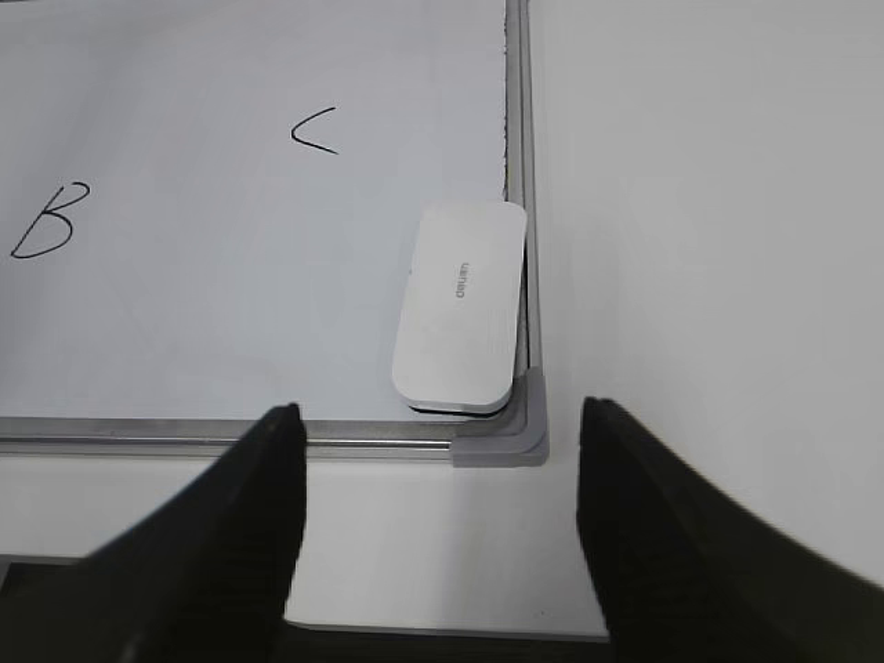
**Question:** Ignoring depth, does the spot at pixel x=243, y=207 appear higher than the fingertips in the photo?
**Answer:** Yes.

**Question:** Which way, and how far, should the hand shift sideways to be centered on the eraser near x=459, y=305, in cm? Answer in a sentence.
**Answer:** To line the gripper up with the eraser near x=459, y=305, it needs to move 1.4 centimeters to the right.

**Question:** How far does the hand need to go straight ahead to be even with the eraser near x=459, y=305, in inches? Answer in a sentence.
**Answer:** Projected onto the approach axis, the distance from the fingertips to the eraser near x=459, y=305 comes to 8.4 inches.

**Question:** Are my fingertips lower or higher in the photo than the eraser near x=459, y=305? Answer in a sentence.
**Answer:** In the photo, the fingertips appear lower than the eraser near x=459, y=305.

